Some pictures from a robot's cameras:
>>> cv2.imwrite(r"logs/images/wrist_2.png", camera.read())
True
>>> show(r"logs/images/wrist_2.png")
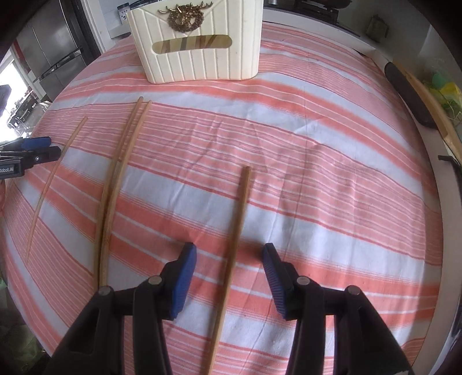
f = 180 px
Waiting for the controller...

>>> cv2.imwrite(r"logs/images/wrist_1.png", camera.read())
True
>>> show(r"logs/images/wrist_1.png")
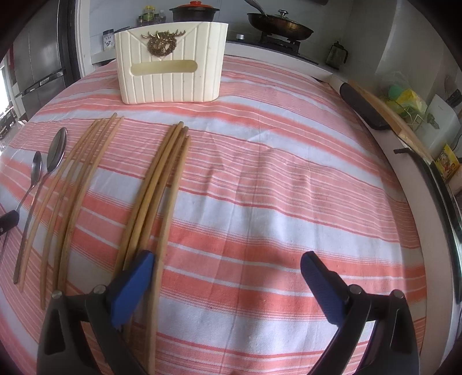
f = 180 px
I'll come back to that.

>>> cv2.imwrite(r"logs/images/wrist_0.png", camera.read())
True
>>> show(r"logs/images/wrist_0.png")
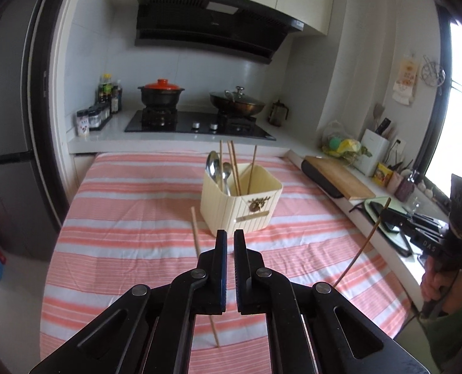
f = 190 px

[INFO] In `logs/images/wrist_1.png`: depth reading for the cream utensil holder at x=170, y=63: 174 millimeters
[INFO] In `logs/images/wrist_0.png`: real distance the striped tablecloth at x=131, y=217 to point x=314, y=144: 1045 millimeters
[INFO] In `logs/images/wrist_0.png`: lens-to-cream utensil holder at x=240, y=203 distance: 383 millimeters
